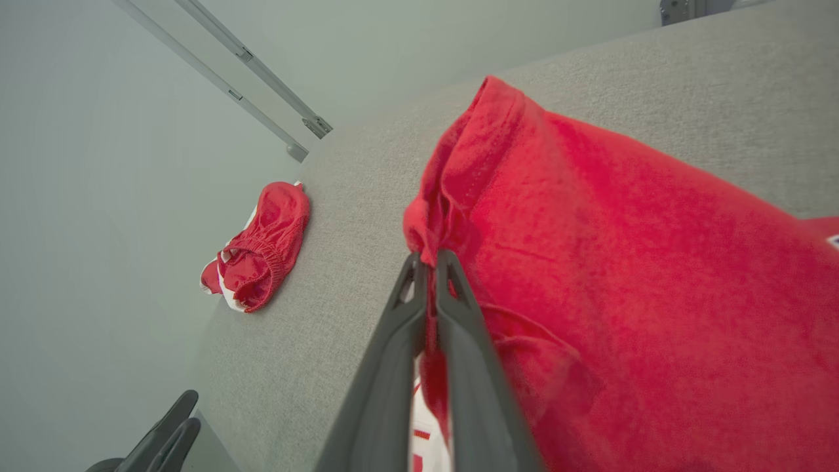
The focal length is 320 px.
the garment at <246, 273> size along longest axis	0.17 m
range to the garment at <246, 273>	0.42 m
